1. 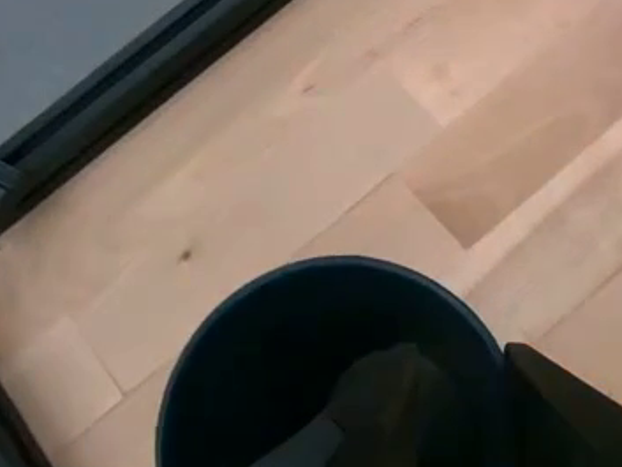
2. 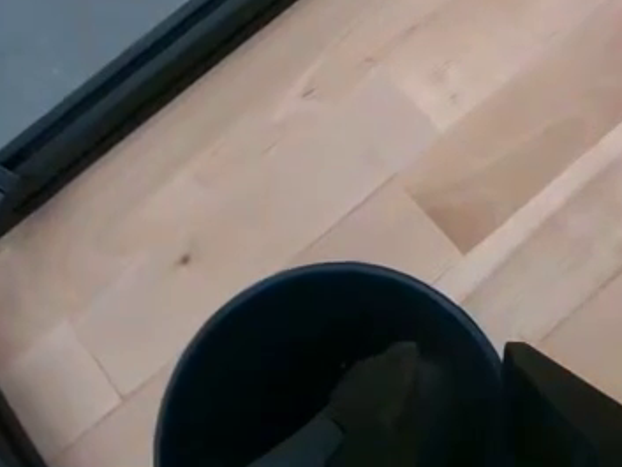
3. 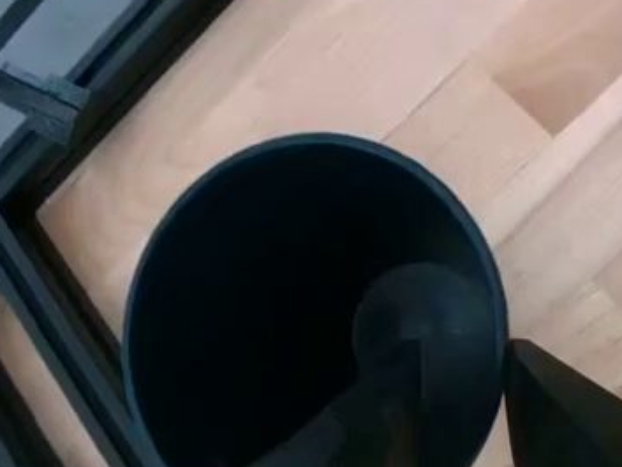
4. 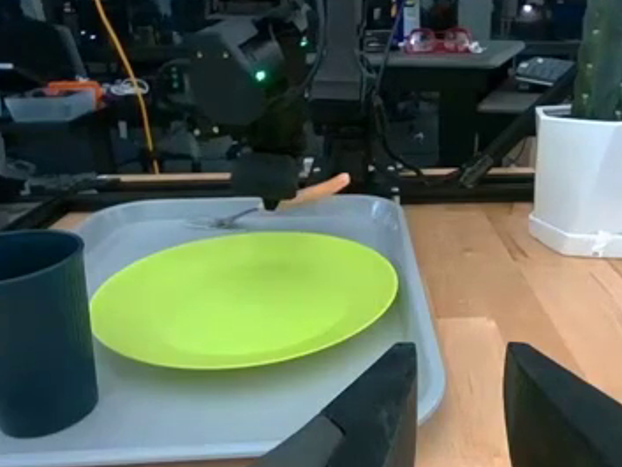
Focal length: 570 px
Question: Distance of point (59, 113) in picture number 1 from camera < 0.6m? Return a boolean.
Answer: true

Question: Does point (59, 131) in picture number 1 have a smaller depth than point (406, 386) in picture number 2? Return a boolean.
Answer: false

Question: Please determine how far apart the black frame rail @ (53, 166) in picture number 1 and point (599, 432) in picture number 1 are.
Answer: 0.262m

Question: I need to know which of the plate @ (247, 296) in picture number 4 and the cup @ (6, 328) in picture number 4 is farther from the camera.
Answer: the plate

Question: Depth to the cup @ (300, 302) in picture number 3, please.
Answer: 0.161m

